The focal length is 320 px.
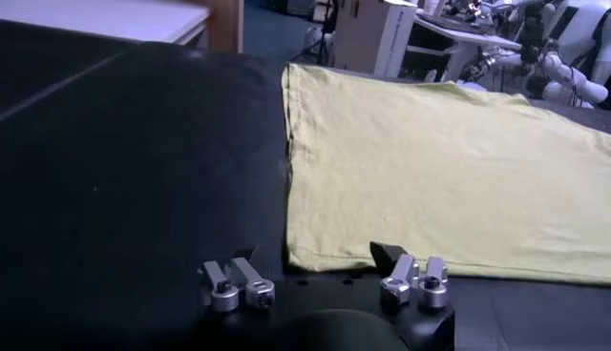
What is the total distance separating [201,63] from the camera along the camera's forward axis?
55.4 centimetres

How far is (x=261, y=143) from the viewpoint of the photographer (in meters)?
0.365

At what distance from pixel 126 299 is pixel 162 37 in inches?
25.49

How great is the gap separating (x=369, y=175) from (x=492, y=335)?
0.592ft

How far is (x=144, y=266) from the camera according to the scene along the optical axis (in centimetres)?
21.3

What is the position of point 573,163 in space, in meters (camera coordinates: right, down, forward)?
(0.387, -0.019, 0.451)

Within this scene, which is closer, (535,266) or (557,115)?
(535,266)

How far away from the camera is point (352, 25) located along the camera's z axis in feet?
5.009

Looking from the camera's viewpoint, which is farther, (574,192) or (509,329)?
(574,192)

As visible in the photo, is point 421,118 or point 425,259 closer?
point 425,259

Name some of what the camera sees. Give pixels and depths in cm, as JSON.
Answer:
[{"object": "shirt", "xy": [439, 171], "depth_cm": 37.4}]

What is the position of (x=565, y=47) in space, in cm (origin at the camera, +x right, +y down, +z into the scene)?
(145.0, -72.4, 174.1)

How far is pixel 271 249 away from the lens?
0.242 meters

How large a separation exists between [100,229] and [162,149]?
4.60 inches

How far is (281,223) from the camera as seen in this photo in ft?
0.872

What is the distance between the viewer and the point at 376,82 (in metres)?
0.609

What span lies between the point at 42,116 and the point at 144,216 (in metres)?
0.208

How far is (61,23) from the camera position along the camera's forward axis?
0.637 metres
